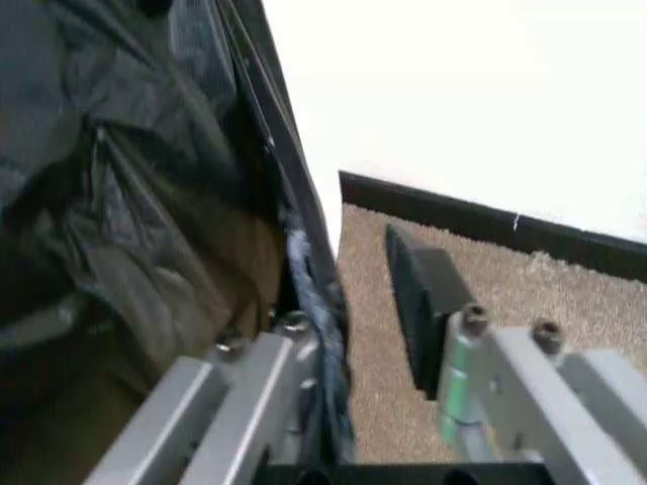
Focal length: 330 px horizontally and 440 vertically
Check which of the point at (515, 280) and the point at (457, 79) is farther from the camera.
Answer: the point at (515, 280)
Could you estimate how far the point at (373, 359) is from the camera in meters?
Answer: approximately 0.447 m
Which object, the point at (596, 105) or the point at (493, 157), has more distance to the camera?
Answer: the point at (493, 157)
